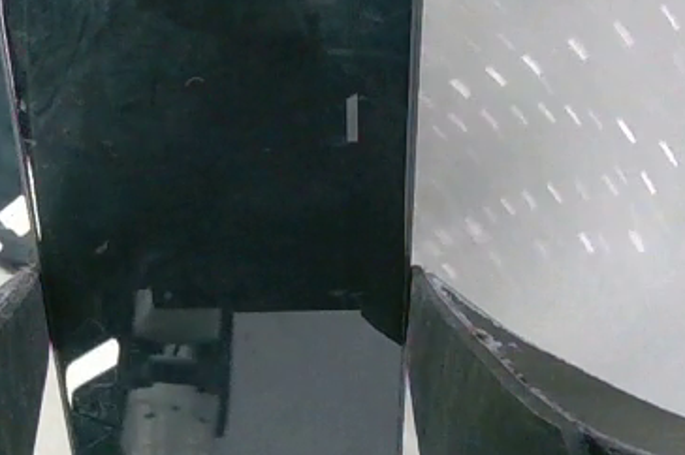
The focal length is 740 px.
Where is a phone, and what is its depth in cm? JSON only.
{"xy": [211, 76], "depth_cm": 12.6}
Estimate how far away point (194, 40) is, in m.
0.124
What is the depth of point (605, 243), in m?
0.242
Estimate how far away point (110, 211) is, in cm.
13.4
